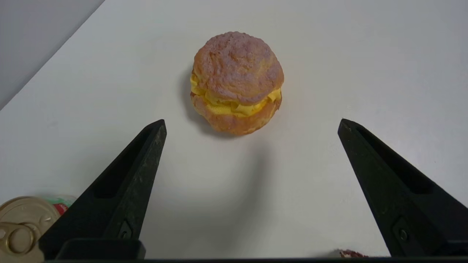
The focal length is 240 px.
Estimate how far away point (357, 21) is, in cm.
22.1
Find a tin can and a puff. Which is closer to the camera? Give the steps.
Tin can: pixel (22, 228), depth ≈ 18.4 cm
Puff: pixel (237, 82), depth ≈ 16.2 cm
Depths: 16.2 < 18.4
Closer to the camera: puff
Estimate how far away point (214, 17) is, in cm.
23.8
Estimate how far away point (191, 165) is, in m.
0.21
